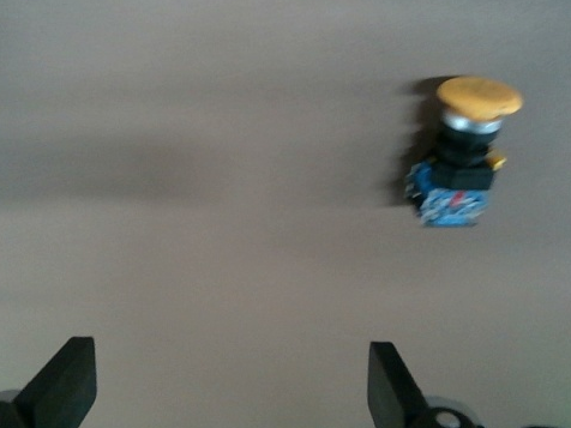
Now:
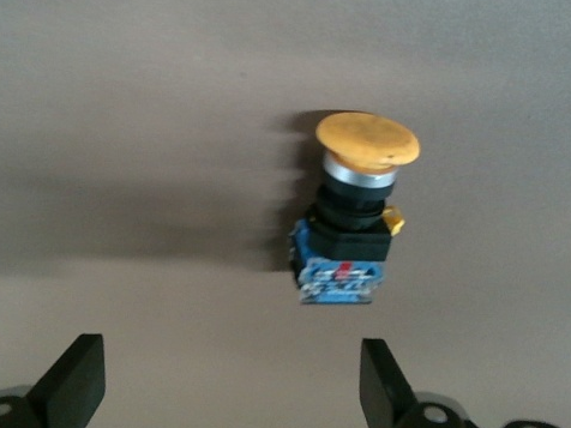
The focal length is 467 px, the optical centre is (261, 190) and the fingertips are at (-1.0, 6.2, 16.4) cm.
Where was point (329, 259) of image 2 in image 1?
[448, 189]
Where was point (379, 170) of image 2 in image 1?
[490, 119]
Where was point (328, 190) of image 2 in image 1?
[445, 137]
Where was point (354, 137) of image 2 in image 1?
[471, 95]
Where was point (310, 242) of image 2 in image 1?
[431, 178]
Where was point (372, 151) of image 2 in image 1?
[486, 105]
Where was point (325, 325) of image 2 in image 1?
[438, 245]
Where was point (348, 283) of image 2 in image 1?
[460, 209]
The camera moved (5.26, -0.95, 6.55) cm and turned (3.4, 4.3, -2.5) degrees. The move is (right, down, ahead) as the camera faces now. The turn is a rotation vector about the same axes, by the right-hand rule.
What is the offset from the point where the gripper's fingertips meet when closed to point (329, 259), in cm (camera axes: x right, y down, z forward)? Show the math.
In image 1: (448, 189)
Lens distortion: small
With the camera's turn undone = (448, 189) rotated by (-3.4, -4.3, 2.5) degrees = (408, 224)
Shift in x = 408 - 329 = 79 px
Pixels from centre = 408 - 261 = 147 px
Depth = (focal length * move right - pixels from centre * move ahead) / shift = (467 * 5.26 - 147 * 6.55) / 79 = (2456.42 - 962.85) / 79 = 1493.57 / 79 = 18.9 cm
Right of the camera = (x - centre x) * depth / focal length = (329 - 261) * 18.9 / 467 = 2.8 cm
Down from the camera = (y - centre y) * depth / focal length = (259 - 190) * 18.9 / 467 = 2.8 cm
From the fingertips = (right, down, depth) - fingertips = (2.8, 2.8, 18.9) - (-1.0, 6.2, 16.4) = (3.8, -3.4, 2.5) cm
Would closing now pinch that exact spot? no
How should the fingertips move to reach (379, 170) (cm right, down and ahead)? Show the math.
In image 1: (490, 119)
Lens distortion: small
With the camera's turn undone = (490, 119) rotated by (-3.4, -4.3, 2.5) degrees = (449, 158)
Shift in x = 449 - 379 = 70 px
Pixels from centre = 449 - 261 = 188 px
Depth = (focal length * move right - pixels from centre * move ahead) / shift = (467 * 5.26 - 188 * 6.55) / 70 = (2456.42 - 1231.4) / 70 = 1225.02 / 70 = 17.5 cm
Right of the camera = (x - centre x) * depth / focal length = (379 - 261) * 17.5 / 467 = 4.4 cm
Down from the camera = (y - centre y) * depth / focal length = (170 - 190) * 17.5 / 467 = -0.7 cm
From the fingertips = (right, down, depth) - fingertips = (4.4, -0.7, 17.5) - (-1.0, 6.2, 16.4) = (5.4, -6.9, 1.1) cm
Would closing now pinch that exact spot? no
